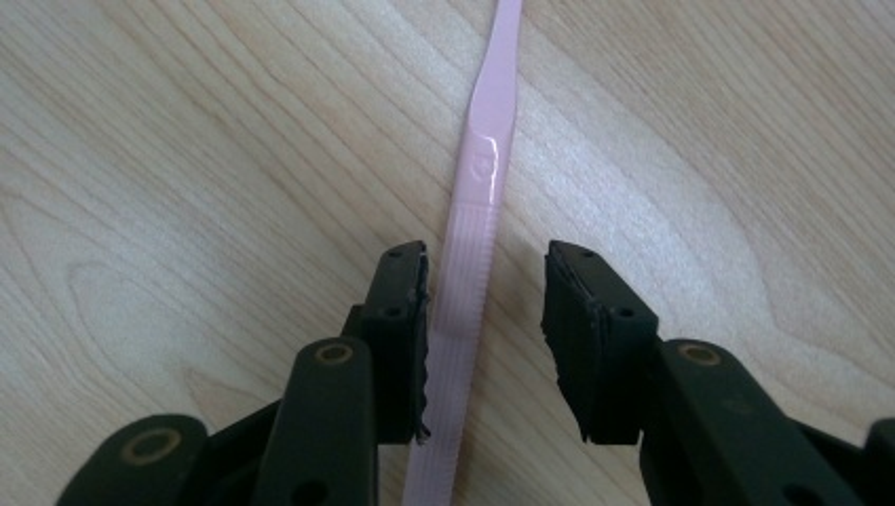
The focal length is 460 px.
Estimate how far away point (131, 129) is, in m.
0.123
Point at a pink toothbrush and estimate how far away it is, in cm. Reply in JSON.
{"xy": [471, 226], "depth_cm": 12.2}
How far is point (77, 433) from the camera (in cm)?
13.0
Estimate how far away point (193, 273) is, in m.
0.125
